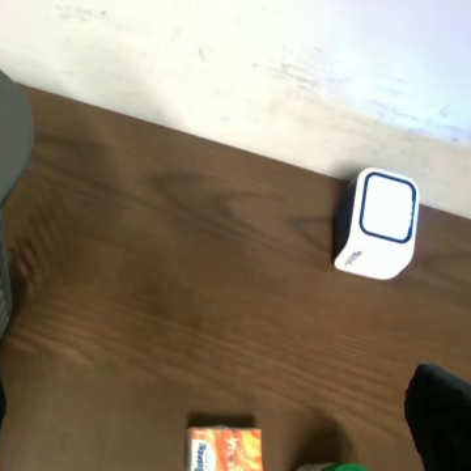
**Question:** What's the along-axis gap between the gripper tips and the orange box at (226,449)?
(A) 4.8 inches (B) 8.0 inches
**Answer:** B

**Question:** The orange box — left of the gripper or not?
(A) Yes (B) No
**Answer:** B

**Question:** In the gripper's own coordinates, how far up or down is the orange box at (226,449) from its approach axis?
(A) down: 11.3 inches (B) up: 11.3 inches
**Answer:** A

